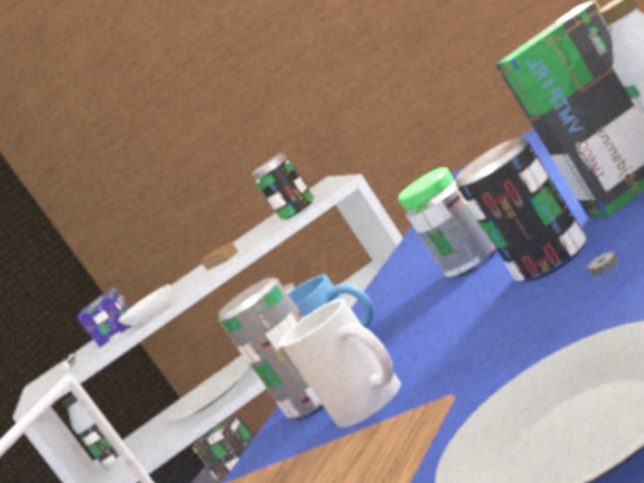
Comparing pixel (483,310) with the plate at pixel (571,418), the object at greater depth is pixel (483,310).
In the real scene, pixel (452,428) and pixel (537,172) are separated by 26.7 cm, point to point.
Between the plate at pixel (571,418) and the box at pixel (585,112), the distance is 39.1 cm.
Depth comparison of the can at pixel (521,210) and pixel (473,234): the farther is pixel (473,234).
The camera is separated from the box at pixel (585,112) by 93.6 cm.
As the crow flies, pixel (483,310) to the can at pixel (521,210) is 9.9 cm.
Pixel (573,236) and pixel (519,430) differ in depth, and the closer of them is pixel (519,430).
